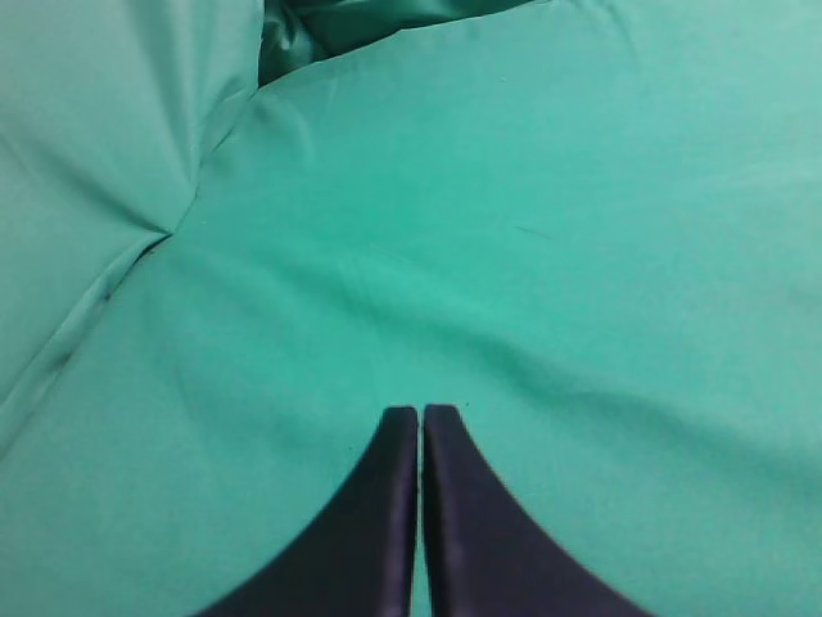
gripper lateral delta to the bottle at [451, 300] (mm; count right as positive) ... not visible
